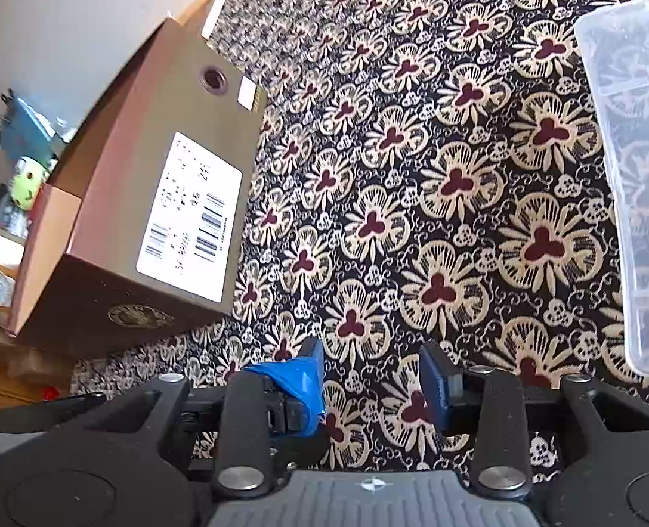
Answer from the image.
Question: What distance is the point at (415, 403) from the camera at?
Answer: Depth: 17 cm.

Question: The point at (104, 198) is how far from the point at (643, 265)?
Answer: Around 26 cm.

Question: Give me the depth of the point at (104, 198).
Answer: 23 cm or so.

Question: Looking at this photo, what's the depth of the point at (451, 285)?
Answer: It's about 18 cm away.

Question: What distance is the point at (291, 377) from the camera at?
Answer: Its depth is about 10 cm.

